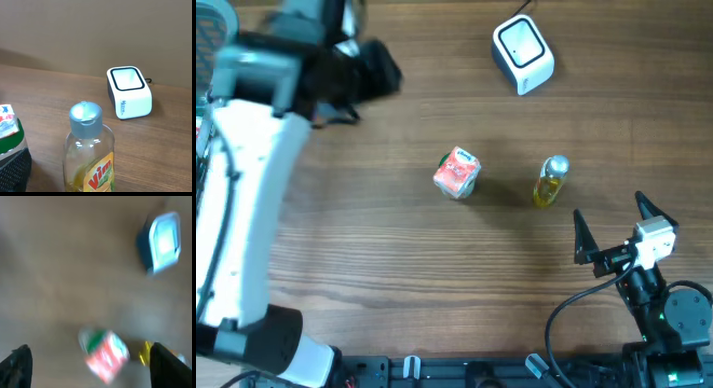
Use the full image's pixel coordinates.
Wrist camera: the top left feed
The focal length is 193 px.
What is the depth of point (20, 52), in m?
0.742
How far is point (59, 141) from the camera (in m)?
0.380
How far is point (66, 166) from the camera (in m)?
0.200
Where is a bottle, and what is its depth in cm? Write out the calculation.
Pixel: (89, 156)
Endpoints: (64, 148), (113, 148)
Size in the image = 113 - 64 = 49 px
Actual size: about 5.1 cm
Depth = focal length * actual size / size in the image = 193 * 5.1 / 49 = 20.1 cm
